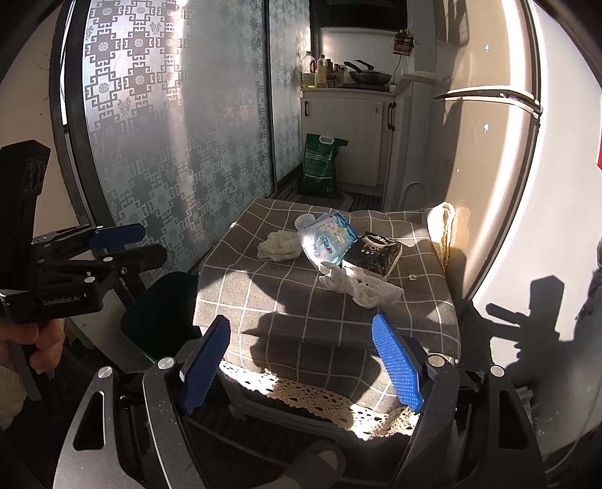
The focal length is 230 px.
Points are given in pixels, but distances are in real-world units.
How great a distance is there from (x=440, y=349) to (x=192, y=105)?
2.656 ft

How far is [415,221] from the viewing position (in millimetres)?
348

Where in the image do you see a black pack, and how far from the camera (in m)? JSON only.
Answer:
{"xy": [376, 254], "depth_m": 0.254}

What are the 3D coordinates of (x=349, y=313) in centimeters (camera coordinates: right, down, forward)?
(4.4, 5.4, 20.0)

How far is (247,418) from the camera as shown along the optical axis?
1.538ft

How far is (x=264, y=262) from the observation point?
0.907 feet

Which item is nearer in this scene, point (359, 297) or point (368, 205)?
point (359, 297)

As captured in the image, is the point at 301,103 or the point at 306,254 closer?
the point at 306,254

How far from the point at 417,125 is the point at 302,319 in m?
0.561

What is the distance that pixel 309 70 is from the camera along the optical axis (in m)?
1.158

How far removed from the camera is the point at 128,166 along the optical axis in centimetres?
41.8

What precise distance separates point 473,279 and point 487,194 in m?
0.099

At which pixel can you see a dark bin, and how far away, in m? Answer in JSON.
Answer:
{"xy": [161, 315], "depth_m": 0.499}

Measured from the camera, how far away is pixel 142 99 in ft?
1.243

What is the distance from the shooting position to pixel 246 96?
790 millimetres

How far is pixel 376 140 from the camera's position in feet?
4.196

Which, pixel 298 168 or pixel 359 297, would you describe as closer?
pixel 359 297

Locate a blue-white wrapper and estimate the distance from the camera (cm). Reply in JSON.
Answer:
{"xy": [327, 240], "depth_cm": 26.2}

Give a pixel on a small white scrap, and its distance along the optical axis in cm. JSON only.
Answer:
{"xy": [412, 277], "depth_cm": 24.1}

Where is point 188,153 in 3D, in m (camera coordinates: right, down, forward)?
(-0.348, -0.310, 0.608)

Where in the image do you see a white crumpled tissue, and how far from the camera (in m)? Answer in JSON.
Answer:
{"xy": [361, 287], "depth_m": 0.198}

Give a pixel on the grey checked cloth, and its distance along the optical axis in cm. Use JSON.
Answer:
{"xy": [286, 297], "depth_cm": 21.9}

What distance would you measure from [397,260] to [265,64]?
1119 millimetres
